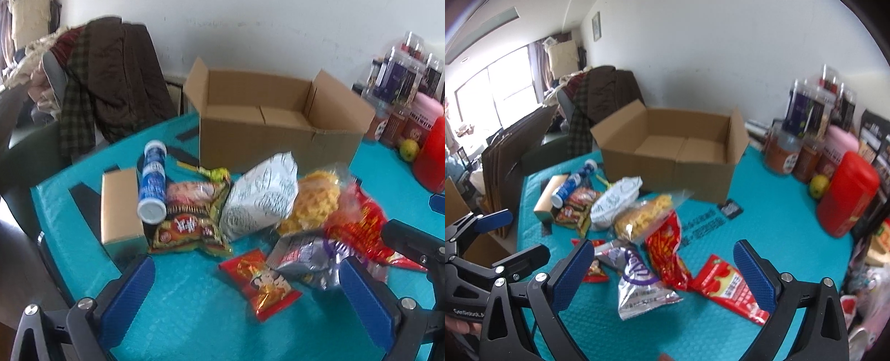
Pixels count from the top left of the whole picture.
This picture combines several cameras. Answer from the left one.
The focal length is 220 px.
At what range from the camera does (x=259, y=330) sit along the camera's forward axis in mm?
162

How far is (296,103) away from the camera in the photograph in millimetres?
475

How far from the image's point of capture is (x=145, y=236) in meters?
0.21

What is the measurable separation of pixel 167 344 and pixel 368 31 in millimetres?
769

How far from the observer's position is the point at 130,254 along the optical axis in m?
0.20

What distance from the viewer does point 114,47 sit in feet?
2.07

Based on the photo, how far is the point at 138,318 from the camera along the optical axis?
16.2 centimetres

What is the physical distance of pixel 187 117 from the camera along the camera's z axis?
431mm

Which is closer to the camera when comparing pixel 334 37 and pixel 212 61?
pixel 334 37

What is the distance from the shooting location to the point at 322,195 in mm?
207

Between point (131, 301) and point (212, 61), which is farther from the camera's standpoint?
point (212, 61)

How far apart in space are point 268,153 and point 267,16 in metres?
0.59

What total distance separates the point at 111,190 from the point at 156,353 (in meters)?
0.17

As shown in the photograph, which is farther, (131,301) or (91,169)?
(91,169)

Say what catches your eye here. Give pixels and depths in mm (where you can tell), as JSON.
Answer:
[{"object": "chair", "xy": [31, 160]}, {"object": "open corrugated cardboard box", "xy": [274, 127], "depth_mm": 254}, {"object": "blue-white cylindrical tube", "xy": [153, 182], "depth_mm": 223}]

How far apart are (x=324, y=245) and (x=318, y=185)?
0.216 feet

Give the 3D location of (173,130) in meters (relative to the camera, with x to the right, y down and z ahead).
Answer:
(-0.090, -0.092, 0.391)

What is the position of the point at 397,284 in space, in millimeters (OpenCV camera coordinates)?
(208, 124, 185)
